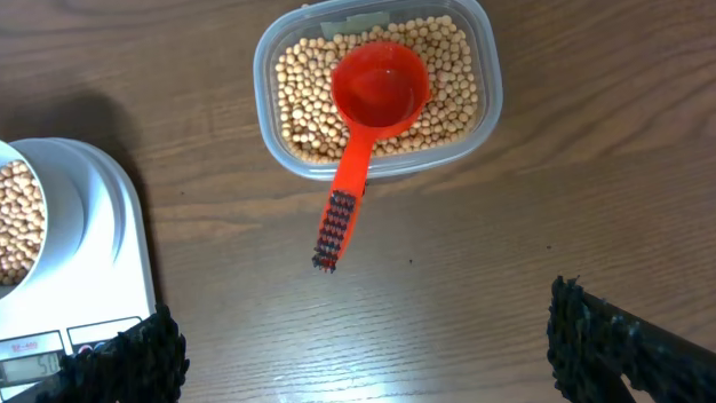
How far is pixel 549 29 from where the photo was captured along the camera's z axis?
1.010ft

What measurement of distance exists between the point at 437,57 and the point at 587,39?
0.145 m

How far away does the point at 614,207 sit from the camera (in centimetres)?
29.9

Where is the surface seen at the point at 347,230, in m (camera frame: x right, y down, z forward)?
(-0.007, 0.018, 0.230)

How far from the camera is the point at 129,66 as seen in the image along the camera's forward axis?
331 millimetres

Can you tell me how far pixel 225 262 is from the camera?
1.046ft

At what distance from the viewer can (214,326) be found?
1.041 ft

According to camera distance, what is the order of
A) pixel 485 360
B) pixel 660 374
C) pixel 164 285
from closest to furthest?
pixel 660 374
pixel 485 360
pixel 164 285

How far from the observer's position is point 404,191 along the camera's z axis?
31.1 cm

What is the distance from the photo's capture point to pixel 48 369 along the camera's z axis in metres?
0.309

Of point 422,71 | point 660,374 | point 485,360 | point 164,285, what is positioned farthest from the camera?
point 164,285

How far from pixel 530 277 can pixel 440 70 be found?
17.8 cm

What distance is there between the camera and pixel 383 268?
310 mm

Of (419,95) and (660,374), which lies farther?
(419,95)

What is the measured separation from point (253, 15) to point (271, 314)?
0.262 m

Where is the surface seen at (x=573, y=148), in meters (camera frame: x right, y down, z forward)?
(0.176, -0.043, 0.303)

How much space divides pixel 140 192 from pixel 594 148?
1.274 feet

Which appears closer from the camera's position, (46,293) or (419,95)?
(419,95)

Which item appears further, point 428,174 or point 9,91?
point 9,91

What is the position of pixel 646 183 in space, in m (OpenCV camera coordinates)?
(0.231, -0.014, 0.298)

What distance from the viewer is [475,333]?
0.303 m

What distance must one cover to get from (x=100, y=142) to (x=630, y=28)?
0.467 m

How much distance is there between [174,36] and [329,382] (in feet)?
1.094
